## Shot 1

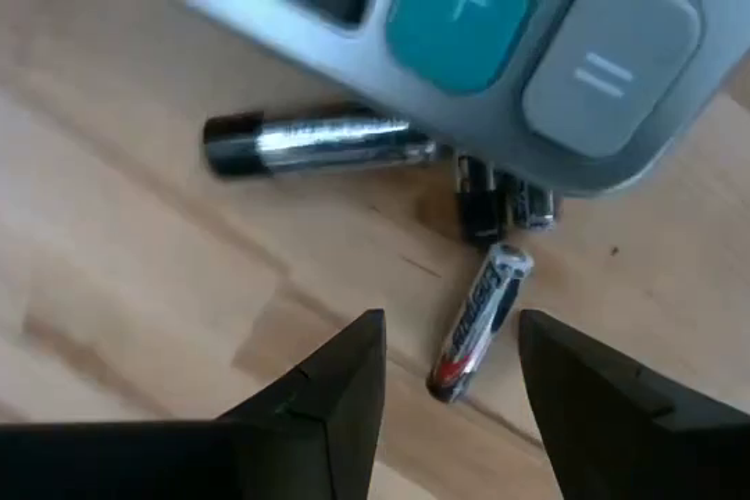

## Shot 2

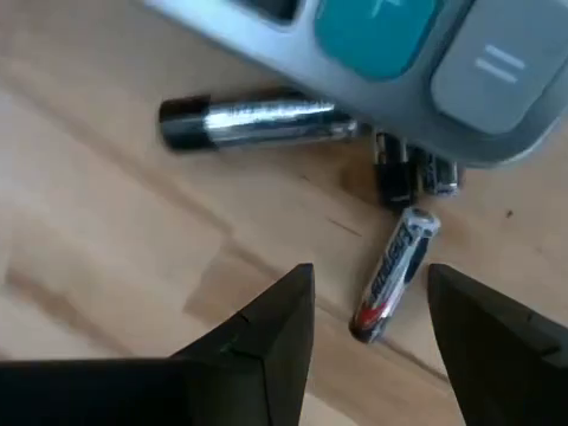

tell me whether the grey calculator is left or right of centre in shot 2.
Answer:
right
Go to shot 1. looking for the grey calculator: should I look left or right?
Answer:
right
